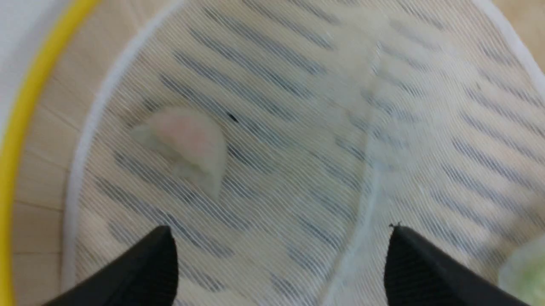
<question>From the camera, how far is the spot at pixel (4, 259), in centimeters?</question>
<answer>I'd estimate 12.1 cm.</answer>
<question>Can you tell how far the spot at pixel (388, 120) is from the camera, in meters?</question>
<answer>0.183 m from the camera.</answer>
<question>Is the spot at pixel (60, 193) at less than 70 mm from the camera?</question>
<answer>Nope.</answer>
